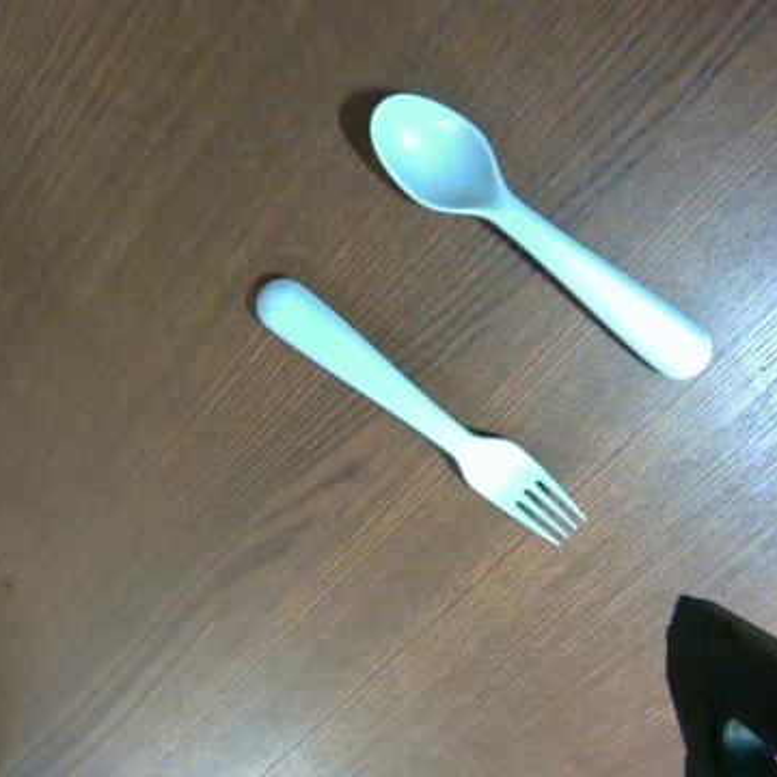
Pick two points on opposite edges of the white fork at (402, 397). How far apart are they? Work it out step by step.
True size: about 16.7 cm
Edge pixels: (261, 292), (576, 527)
Size in pixels = sqrt((576 - 261)^2 + (527 - 292)^2) = 393 px
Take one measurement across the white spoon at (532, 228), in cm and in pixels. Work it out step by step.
True size: about 15.8 cm
Edge pixels: (374, 110), (706, 359)
Size in pixels = sqrt((706 - 374)^2 + (359 - 110)^2) = 415 px
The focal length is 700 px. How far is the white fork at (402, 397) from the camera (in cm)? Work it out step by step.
Distance from the camera = focal length * true size / size in pixels = 700 * 16.7 / 393 = 29.7 cm
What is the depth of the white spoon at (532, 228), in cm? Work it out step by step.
Distance from the camera = focal length * true size / size in pixels = 700 * 15.8 / 415 = 26.7 cm
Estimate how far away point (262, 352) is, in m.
0.293
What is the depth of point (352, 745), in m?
0.343
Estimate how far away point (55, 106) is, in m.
0.275
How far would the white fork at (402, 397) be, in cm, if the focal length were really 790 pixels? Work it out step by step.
Distance from the camera = focal length * true size / size in pixels = 790 * 16.7 / 393 = 33.6 cm
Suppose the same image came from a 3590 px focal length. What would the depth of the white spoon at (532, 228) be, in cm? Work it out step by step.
Distance from the camera = focal length * true size / size in pixels = 3590 * 15.8 / 415 = 136.7 cm
